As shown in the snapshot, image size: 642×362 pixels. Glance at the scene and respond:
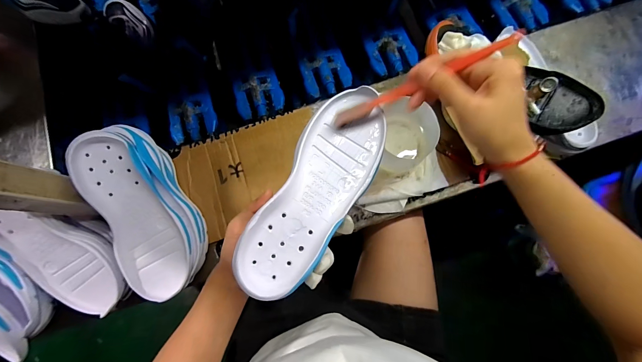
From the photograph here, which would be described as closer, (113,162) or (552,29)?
(113,162)

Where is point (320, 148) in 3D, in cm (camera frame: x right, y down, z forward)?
(-0.1, -3.6, 30.8)

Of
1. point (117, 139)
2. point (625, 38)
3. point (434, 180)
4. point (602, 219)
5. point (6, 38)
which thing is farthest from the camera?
point (6, 38)

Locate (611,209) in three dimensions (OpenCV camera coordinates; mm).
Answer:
(719, 72, 682)

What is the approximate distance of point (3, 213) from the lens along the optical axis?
0.37 m

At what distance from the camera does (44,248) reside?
37.9 centimetres

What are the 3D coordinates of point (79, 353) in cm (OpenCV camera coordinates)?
(-98.8, 70.5, 112.6)

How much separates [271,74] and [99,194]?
0.36 meters

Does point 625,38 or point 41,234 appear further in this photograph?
point 625,38

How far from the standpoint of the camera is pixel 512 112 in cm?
22.5

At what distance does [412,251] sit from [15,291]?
0.59m

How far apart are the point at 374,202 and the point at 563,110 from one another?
0.29 metres

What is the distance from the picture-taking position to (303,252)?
283 millimetres

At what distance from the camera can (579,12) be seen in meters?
0.56

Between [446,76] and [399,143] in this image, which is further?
[399,143]

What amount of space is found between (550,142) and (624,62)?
0.23 meters

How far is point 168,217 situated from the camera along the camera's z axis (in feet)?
1.29

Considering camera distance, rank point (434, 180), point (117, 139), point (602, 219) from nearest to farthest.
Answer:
point (602, 219) → point (117, 139) → point (434, 180)

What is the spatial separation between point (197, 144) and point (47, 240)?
0.24 metres

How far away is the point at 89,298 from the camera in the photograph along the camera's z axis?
38.7cm

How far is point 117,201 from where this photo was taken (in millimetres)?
364

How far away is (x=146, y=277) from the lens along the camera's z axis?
0.38m

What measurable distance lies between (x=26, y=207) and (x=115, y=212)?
0.290ft
